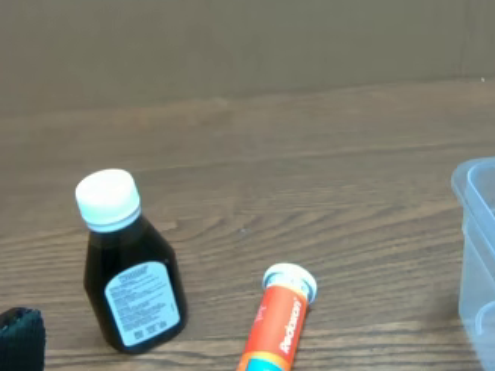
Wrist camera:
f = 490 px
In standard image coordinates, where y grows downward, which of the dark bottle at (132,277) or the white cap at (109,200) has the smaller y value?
the white cap
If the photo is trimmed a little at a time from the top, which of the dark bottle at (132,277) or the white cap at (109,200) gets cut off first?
the white cap
